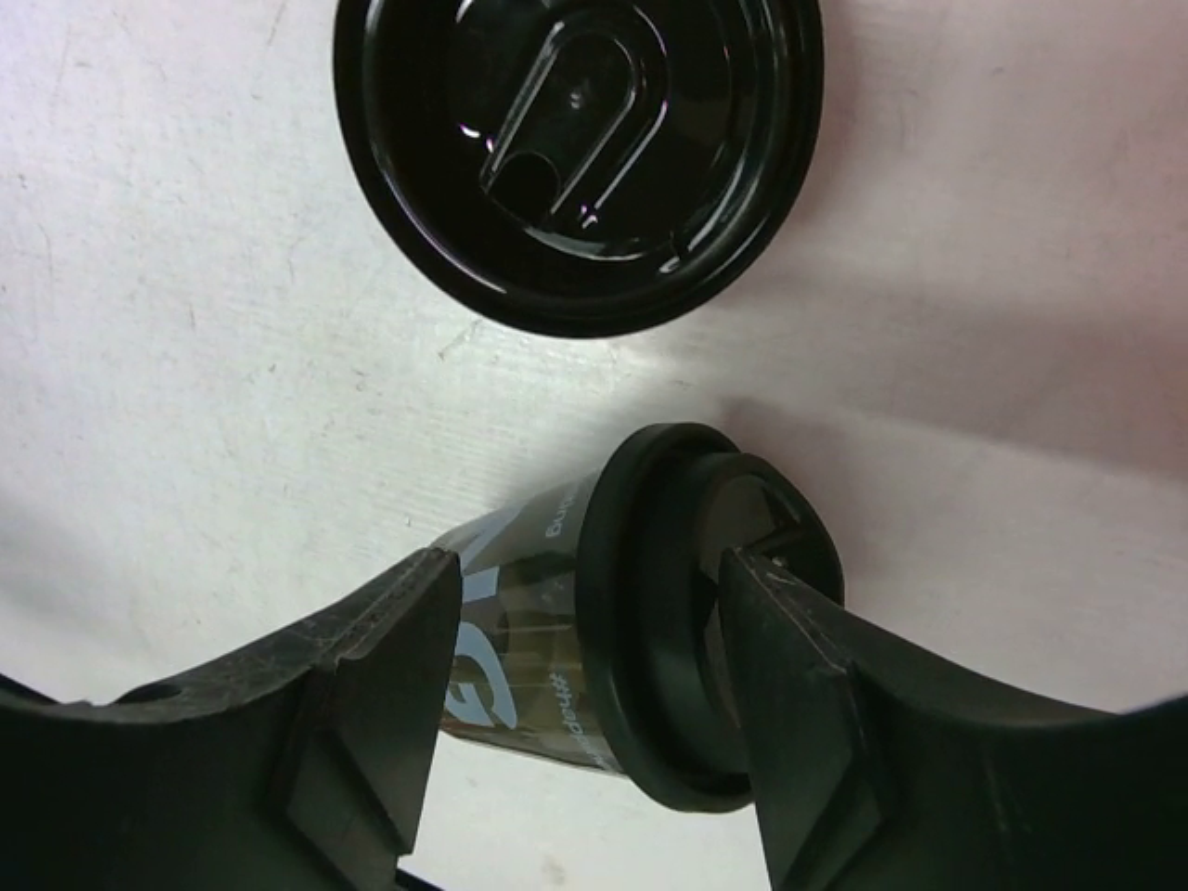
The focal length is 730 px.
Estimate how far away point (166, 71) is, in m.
0.220
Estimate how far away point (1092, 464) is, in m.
0.175
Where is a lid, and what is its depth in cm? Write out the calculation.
Pixel: (580, 162)
Opposite edges: (355, 167), (806, 167)
Apparent size = 806 - 355 = 451 px
Real size ≈ 8.9 cm
Depth = focal length × real size / apparent size = 730 × 8.9 / 451 = 14.4 cm
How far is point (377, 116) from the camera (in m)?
0.143
